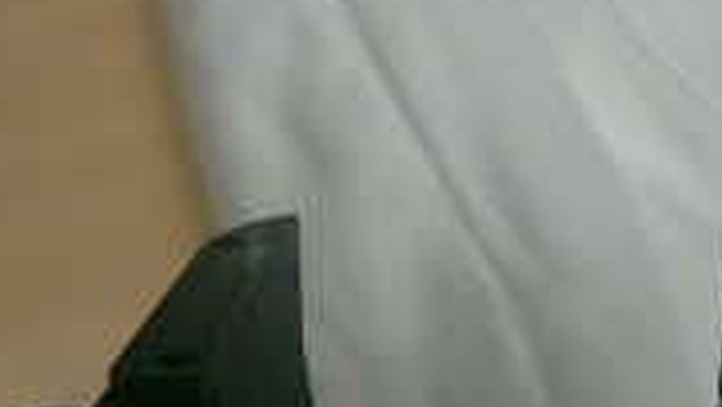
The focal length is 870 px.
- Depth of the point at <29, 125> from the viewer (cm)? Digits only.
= 21.4
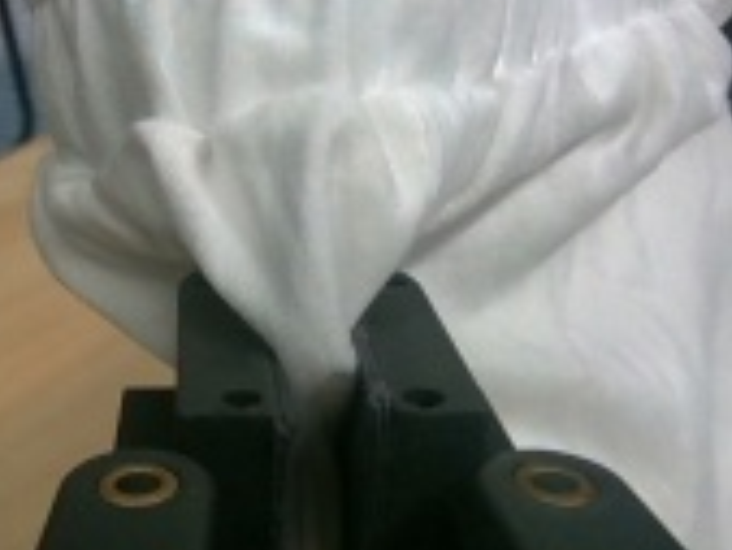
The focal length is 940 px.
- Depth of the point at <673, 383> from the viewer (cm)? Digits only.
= 13.5
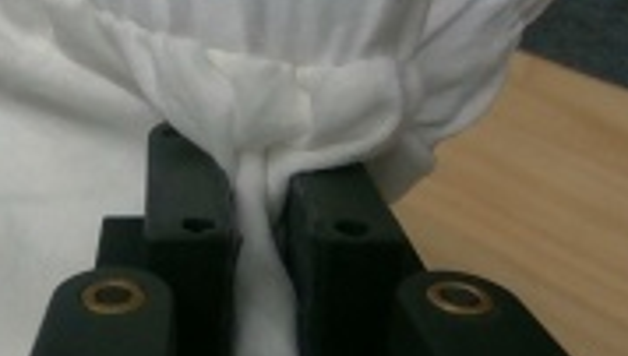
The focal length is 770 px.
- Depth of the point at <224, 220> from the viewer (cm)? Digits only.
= 8.3
